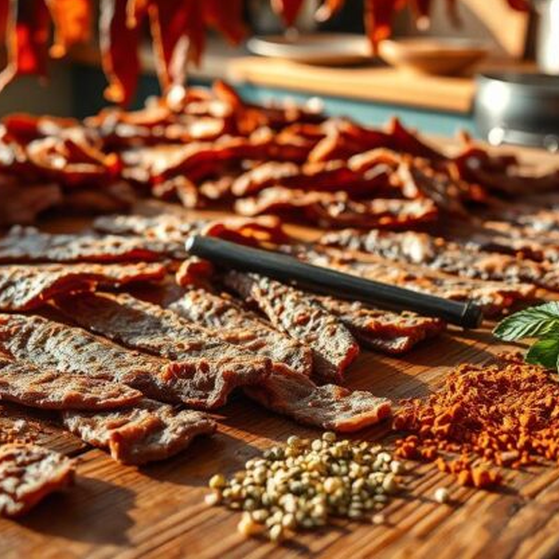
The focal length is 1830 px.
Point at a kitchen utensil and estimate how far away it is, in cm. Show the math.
Location: (331, 281)
Edge pixels: (184, 242), (479, 320)
Apparent span = √((479 − 184)² + (320 − 242)²) = 305 px
Real span ≈ 21.1 cm
Distance = focal length × real span / apparent span = 1830 × 21.1 / 305 = 126.6 cm
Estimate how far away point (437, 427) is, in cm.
108.7
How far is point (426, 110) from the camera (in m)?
2.54
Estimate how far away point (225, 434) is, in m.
1.09
